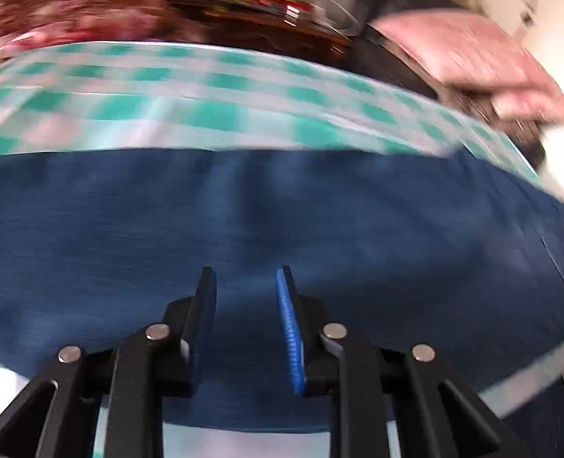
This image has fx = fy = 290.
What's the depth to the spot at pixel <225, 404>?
123mm
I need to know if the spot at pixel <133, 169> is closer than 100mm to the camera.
no
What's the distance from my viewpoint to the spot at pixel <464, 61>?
647mm
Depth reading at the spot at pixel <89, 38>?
524mm
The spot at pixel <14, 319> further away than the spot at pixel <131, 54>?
no
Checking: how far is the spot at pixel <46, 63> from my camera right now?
321mm
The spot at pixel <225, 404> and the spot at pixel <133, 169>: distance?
178mm
